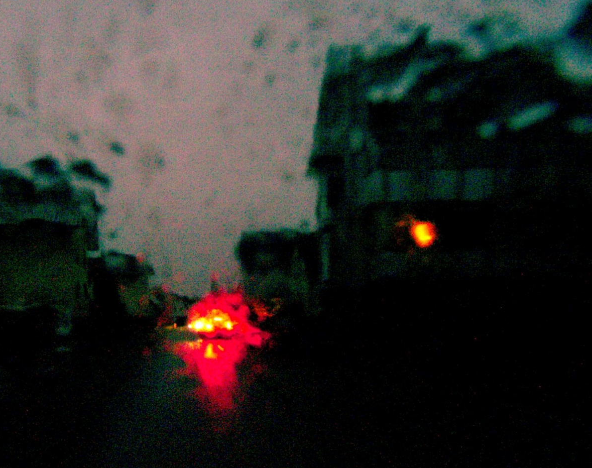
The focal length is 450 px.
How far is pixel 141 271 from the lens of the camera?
50.8 m

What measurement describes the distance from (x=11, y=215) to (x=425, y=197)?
1973 cm

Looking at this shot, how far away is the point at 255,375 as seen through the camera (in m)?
11.6

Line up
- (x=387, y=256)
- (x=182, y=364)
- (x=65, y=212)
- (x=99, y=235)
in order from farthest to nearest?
(x=99, y=235) > (x=65, y=212) > (x=387, y=256) > (x=182, y=364)

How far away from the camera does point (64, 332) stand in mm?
19225

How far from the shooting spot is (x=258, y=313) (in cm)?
3812

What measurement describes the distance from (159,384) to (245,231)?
3891cm

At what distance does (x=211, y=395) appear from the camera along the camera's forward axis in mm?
8633

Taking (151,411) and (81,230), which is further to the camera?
(81,230)

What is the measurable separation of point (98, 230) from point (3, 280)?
10791 mm

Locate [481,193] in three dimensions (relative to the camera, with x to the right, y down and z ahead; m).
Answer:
(6.38, -1.28, 18.69)

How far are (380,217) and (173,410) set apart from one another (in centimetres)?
1306

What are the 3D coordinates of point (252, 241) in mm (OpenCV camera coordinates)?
(-4676, 731, 47083)

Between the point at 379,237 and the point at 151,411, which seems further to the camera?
the point at 379,237

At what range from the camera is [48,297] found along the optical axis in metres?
22.0

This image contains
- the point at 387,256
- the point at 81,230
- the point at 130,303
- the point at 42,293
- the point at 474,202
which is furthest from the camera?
the point at 130,303

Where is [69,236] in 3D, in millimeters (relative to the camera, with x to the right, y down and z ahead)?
(-12088, -82, 22735)

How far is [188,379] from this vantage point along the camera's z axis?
1041 cm

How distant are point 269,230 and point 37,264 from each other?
2915 centimetres

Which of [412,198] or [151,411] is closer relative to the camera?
[151,411]

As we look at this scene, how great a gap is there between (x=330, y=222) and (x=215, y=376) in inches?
497

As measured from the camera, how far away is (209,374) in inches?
462

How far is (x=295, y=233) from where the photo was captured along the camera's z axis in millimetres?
49311
